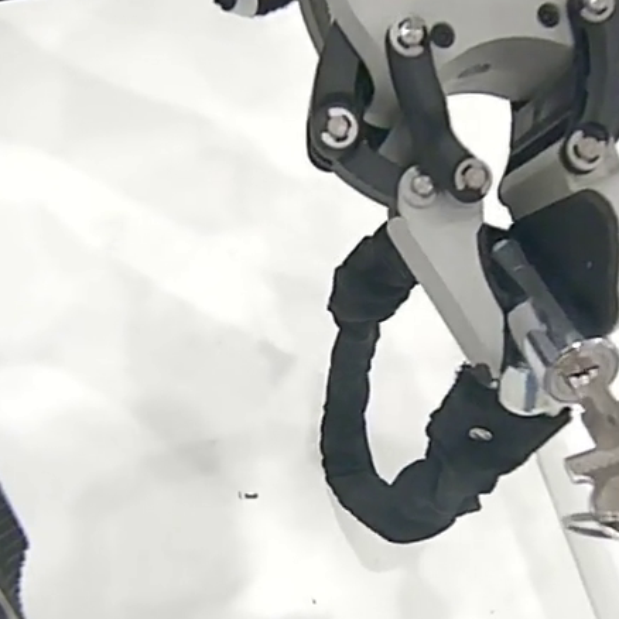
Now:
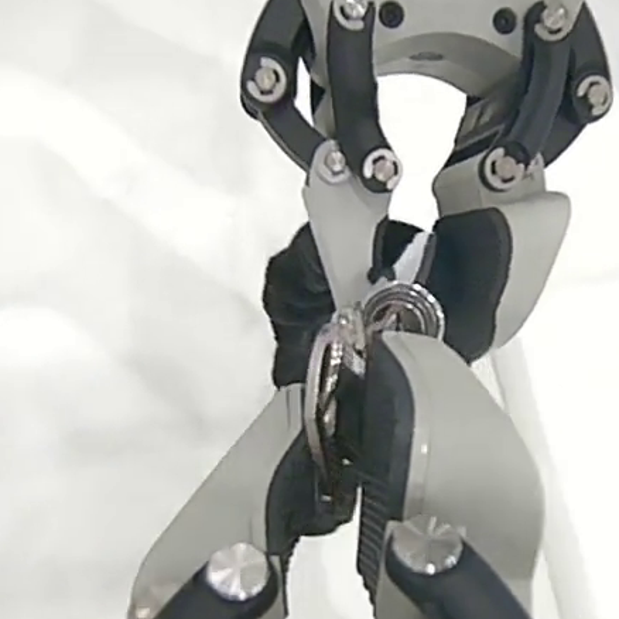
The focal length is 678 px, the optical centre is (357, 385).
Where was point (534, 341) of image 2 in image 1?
hidden
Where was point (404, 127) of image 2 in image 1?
hidden
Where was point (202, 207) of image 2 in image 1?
[200, 249]
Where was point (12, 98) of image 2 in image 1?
[9, 163]
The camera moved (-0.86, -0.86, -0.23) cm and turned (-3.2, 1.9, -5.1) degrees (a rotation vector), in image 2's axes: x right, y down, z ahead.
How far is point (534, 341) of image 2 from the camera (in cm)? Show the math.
In image 1: hidden, so can't triangulate
Estimated depth ≈ 45.6 cm
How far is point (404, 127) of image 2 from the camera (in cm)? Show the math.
In image 1: hidden, so can't triangulate
Estimated depth ≈ 53.9 cm
